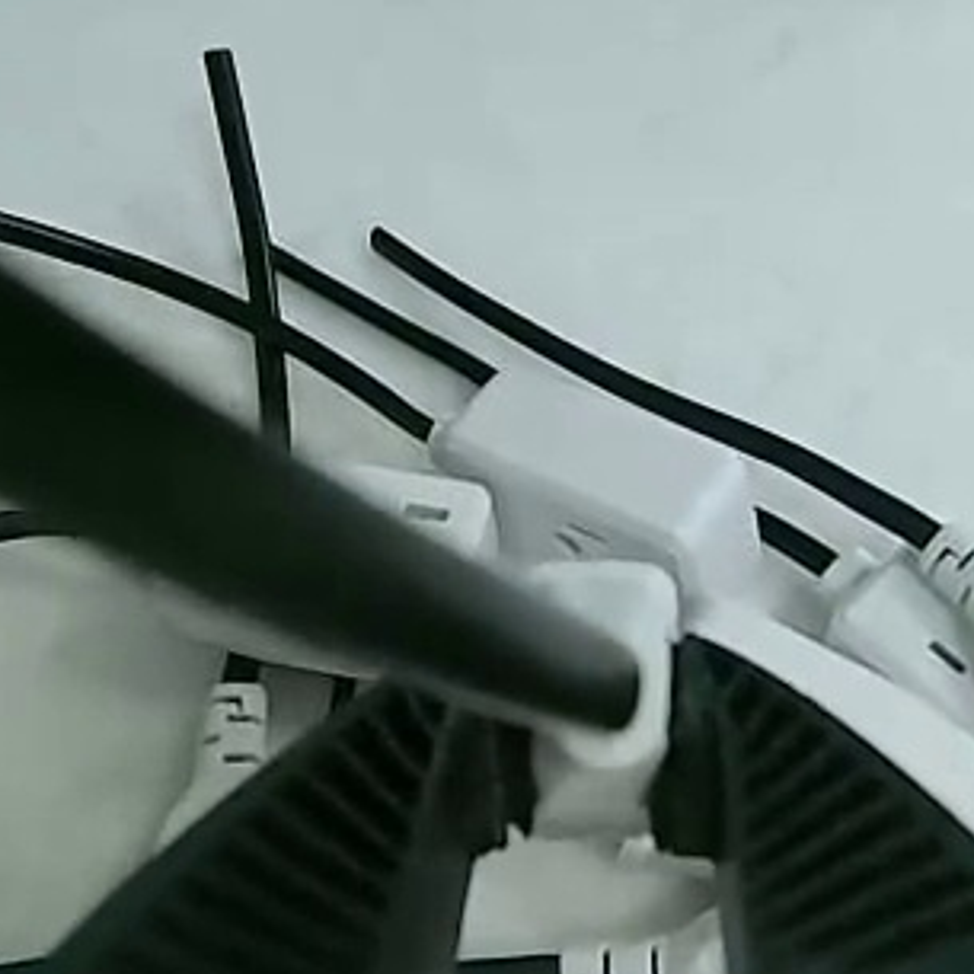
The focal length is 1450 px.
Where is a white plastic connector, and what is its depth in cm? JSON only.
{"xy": [592, 477], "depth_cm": 23.1}
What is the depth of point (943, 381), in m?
0.28
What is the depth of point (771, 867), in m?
0.10
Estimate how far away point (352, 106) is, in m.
0.32
